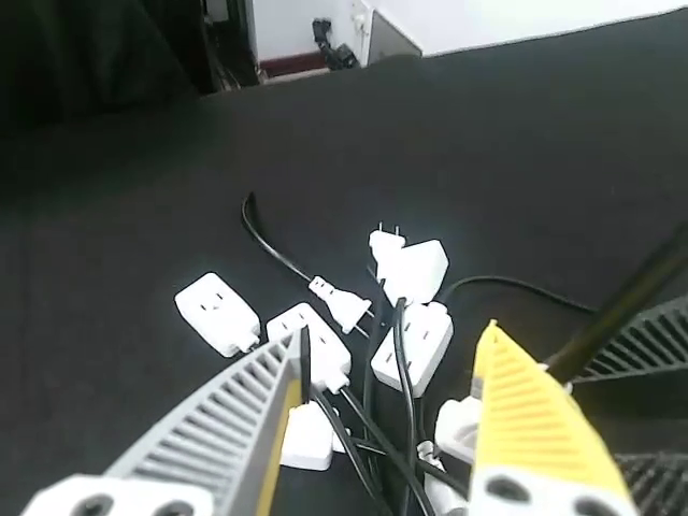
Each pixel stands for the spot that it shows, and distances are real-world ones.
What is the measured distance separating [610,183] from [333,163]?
216mm

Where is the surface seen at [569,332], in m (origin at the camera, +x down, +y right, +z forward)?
(0.045, 0.137, 0.295)

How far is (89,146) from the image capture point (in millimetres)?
400

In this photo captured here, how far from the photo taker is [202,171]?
1.256ft

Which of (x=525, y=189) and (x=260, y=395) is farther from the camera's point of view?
(x=525, y=189)

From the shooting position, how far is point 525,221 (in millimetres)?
352

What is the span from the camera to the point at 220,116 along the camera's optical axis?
429 mm

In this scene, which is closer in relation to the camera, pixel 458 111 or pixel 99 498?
pixel 99 498

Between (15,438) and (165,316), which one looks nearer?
(15,438)

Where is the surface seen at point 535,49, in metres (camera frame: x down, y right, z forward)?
(-0.217, 0.201, 0.508)

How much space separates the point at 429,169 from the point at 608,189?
0.14 meters

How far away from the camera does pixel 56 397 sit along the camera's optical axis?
262 millimetres

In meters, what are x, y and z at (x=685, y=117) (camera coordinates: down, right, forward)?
(-0.127, 0.308, 0.436)

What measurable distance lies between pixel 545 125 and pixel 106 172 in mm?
367

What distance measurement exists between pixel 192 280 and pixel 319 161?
14.4 centimetres

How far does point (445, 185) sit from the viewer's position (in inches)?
14.79

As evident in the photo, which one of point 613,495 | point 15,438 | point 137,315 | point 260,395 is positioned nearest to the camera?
point 613,495

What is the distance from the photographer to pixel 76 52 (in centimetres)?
41.1

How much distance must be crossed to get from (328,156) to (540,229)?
6.78 inches

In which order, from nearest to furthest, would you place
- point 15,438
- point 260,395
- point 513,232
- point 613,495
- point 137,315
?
point 613,495, point 260,395, point 15,438, point 137,315, point 513,232

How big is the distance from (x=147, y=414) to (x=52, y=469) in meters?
0.05

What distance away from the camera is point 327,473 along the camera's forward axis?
24.2 centimetres

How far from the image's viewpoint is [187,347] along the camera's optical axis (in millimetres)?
283
